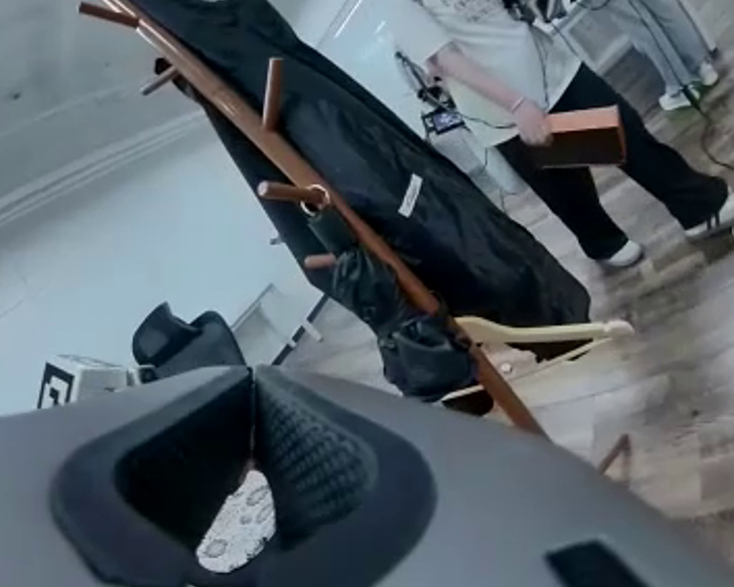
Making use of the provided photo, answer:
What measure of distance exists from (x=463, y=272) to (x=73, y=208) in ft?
11.645

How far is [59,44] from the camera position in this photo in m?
1.335

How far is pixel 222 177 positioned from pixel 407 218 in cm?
384.0

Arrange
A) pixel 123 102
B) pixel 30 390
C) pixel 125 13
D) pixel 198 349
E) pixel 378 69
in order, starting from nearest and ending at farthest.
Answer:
pixel 125 13
pixel 198 349
pixel 30 390
pixel 123 102
pixel 378 69

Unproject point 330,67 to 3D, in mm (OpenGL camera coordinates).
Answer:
(-34, 325, -385)

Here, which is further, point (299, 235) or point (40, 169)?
point (40, 169)

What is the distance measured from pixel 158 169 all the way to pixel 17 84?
1.832 metres

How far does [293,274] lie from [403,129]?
361.6 centimetres

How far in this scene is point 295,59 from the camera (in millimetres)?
362

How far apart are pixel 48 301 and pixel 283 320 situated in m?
2.546

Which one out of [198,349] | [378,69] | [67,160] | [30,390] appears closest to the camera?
[198,349]

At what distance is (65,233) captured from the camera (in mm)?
2086

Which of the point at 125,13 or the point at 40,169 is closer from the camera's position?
the point at 125,13

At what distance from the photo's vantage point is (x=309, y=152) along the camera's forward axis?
0.385 meters

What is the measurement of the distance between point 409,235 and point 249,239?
11.619 ft

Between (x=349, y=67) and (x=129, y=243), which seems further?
(x=349, y=67)

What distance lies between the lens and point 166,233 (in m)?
2.878

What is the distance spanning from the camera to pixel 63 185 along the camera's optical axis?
189.6 centimetres

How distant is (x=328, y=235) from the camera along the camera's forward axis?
1.268 feet

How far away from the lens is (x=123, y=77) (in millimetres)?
2364

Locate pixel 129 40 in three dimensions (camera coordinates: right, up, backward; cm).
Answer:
(-245.4, 275.5, -202.6)

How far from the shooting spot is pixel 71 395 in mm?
172

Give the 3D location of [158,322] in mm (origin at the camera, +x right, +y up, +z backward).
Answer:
(-765, -144, -1023)
